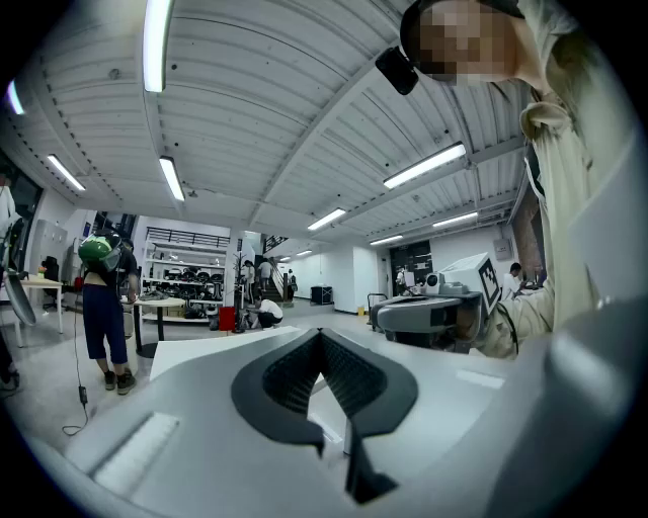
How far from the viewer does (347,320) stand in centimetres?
438.7

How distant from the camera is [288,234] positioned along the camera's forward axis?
4.977 meters

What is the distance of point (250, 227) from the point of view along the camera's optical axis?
14.083 ft

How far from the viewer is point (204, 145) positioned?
1523 mm

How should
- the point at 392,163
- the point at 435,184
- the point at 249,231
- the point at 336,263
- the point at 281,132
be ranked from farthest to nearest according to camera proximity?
the point at 336,263
the point at 249,231
the point at 435,184
the point at 392,163
the point at 281,132

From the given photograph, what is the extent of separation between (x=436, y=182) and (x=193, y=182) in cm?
483.3

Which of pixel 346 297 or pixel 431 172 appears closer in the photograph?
pixel 431 172

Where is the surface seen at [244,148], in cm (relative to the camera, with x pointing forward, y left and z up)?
(175.8, 112.4, 154.9)

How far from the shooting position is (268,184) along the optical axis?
271.3 centimetres

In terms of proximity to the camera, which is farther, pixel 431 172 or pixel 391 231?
pixel 391 231

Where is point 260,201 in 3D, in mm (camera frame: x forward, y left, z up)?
(2923, 1299, 1139)

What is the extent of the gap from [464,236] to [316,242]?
5546 mm

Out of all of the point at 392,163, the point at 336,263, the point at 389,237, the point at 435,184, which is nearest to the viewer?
the point at 392,163

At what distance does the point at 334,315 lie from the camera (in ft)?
16.860

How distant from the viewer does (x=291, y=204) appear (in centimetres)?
353.8

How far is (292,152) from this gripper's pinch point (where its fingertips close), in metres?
2.419

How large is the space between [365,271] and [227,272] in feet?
14.623

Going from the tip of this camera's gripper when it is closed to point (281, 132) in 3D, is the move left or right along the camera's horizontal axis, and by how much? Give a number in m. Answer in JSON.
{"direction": "left", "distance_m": 0.538}

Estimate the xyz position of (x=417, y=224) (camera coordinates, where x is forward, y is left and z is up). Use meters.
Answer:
(4.342, -2.977, 1.040)

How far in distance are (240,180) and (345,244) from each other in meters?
4.100

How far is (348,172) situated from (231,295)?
12.266ft

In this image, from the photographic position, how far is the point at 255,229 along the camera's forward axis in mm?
4401

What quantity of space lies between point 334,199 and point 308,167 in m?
1.160

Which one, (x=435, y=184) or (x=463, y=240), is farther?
(x=463, y=240)

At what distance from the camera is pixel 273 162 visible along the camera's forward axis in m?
2.131

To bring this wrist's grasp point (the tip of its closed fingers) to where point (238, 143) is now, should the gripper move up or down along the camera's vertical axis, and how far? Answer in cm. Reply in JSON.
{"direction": "up", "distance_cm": 161.9}

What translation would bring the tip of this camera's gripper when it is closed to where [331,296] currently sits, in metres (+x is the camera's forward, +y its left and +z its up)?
(5.872, -0.309, -1.558)
